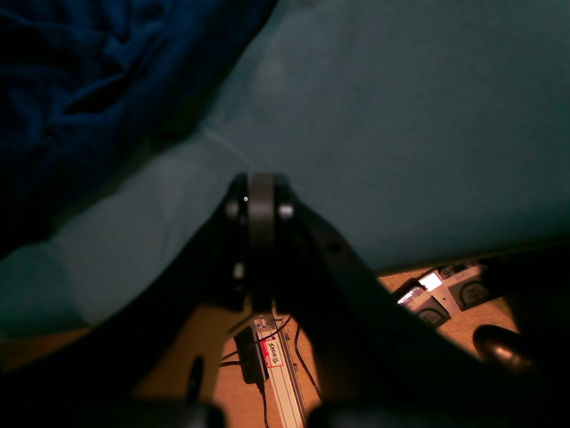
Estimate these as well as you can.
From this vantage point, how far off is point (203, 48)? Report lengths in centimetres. Point (203, 48) sits about 21.2 centimetres away.
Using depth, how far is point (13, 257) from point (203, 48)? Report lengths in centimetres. My estimate is 23.4 centimetres.
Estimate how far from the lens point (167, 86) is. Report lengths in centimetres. The depth is 21.6 centimetres.
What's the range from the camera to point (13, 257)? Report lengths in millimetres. 262 millimetres or so.
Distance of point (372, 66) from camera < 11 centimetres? No
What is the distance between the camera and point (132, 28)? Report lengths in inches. Somewhere near 9.2 inches.
